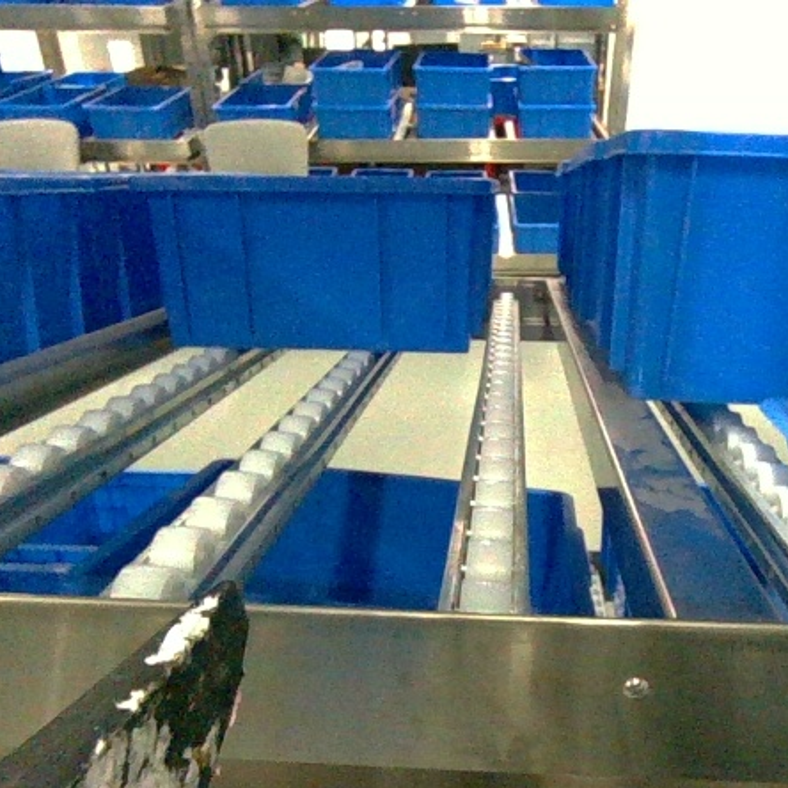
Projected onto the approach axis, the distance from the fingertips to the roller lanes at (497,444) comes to thirty-four centimetres.
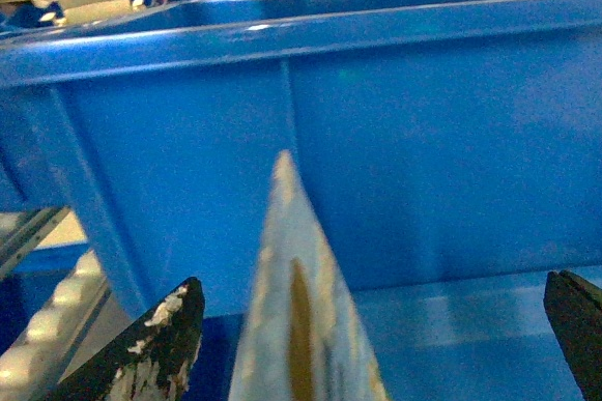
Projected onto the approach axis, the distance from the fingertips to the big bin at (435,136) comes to twelve centimetres.
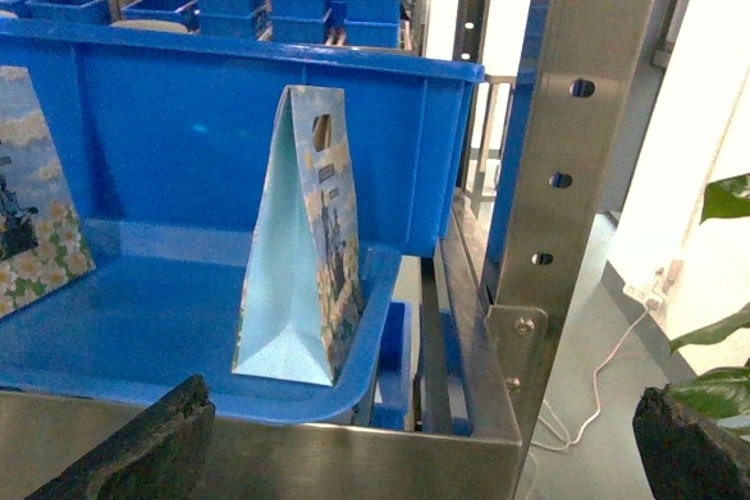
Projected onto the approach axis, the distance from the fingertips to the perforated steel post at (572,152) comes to twenty centimetres.
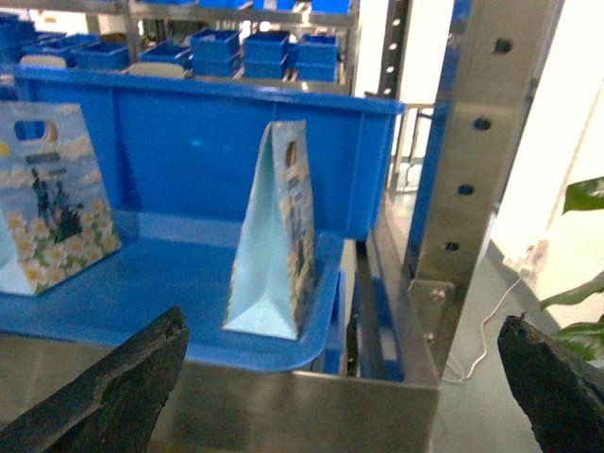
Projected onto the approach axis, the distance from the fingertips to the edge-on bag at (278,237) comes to sixteen centimetres.
